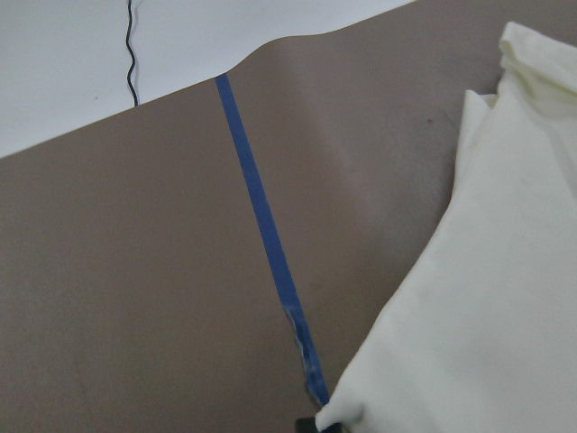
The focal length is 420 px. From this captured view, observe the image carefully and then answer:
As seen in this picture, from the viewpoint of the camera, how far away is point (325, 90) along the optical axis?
0.30 meters

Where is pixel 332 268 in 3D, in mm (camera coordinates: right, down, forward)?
(24, 28, 236)

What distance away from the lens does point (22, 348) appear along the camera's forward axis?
25.2cm

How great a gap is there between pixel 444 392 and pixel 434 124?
0.535ft

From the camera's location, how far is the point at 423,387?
18.9 centimetres

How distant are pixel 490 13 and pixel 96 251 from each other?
329 mm

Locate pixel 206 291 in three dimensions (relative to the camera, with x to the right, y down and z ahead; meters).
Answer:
(-0.048, 0.043, 0.245)

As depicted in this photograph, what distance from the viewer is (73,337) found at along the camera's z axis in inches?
9.77

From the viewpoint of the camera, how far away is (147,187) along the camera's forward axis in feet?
0.97

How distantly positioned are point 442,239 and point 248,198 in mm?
121

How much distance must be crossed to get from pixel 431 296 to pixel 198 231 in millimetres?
144

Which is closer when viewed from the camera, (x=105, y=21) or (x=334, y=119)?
(x=334, y=119)

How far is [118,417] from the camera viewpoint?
8.64 inches

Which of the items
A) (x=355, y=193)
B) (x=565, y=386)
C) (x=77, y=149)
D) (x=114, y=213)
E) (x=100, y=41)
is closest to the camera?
(x=565, y=386)

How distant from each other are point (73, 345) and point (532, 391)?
242 millimetres

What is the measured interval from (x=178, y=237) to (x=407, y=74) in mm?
195

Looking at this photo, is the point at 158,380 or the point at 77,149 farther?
the point at 77,149

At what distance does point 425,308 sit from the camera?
0.20 metres

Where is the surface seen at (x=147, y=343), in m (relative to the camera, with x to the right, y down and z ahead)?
(-0.080, 0.070, 0.237)

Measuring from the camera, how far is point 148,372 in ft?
0.75

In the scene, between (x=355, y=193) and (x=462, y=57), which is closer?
(x=355, y=193)

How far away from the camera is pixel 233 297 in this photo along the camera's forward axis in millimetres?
240

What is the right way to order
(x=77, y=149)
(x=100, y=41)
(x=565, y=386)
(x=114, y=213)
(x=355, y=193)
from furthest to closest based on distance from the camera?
1. (x=100, y=41)
2. (x=77, y=149)
3. (x=114, y=213)
4. (x=355, y=193)
5. (x=565, y=386)
